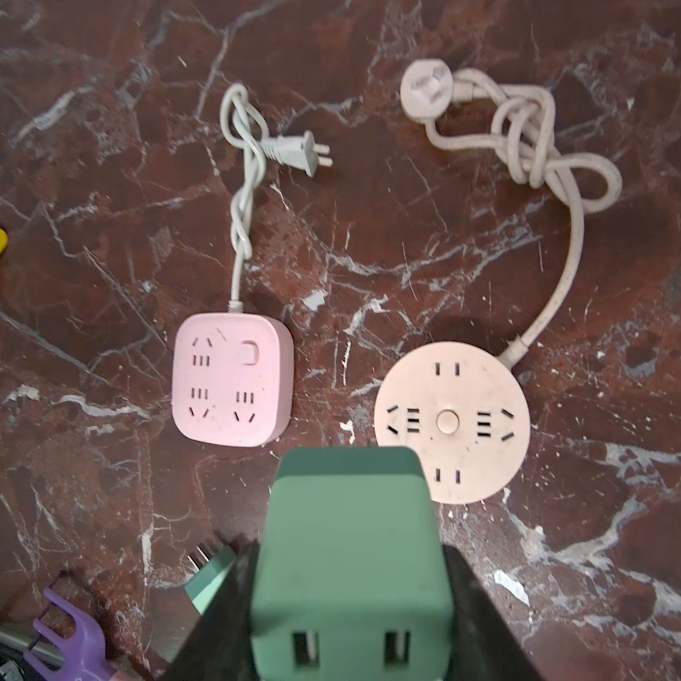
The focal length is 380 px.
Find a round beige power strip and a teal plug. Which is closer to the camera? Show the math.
Round beige power strip: pixel (452, 412), depth ≈ 25.4 cm
Teal plug: pixel (354, 604), depth ≈ 7.3 cm
Comparison: 7.3 < 25.4
Closer to the camera: teal plug
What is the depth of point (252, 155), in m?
0.313
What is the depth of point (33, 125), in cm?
42.3
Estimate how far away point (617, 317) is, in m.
0.254
